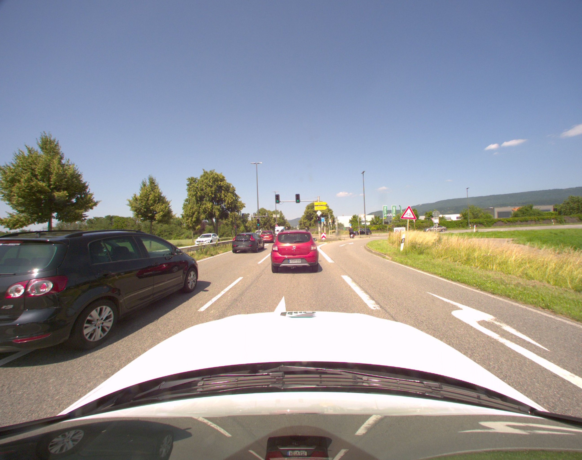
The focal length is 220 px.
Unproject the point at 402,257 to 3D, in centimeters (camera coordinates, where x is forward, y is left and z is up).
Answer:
(1074, -529, -139)

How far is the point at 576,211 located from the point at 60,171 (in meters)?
94.1

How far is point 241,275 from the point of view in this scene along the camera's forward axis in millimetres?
7453

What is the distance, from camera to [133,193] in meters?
30.1

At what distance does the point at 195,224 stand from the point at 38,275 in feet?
146

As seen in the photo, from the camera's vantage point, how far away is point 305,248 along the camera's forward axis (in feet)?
24.4

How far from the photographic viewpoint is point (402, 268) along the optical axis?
26.9ft

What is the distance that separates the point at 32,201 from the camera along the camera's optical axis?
1727 centimetres

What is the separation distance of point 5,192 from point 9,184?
0.68 m

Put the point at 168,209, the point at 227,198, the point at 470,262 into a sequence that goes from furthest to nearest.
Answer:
the point at 227,198, the point at 168,209, the point at 470,262

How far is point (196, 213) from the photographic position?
1677 inches

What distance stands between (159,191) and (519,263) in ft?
118

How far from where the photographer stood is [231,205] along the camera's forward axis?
52649 millimetres

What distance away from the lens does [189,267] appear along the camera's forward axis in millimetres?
5622

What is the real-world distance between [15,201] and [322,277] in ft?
81.4

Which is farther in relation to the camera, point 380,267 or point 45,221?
point 45,221

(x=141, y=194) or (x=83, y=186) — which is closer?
(x=83, y=186)

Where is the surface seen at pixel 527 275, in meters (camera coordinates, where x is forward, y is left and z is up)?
(6.39, -6.80, -1.34)

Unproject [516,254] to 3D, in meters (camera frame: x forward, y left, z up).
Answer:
(8.21, -8.37, -0.95)

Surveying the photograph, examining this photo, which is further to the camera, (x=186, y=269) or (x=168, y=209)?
(x=168, y=209)

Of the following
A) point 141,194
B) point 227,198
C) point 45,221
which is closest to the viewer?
point 45,221

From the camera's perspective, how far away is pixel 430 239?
577 inches

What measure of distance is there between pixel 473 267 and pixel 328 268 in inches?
202
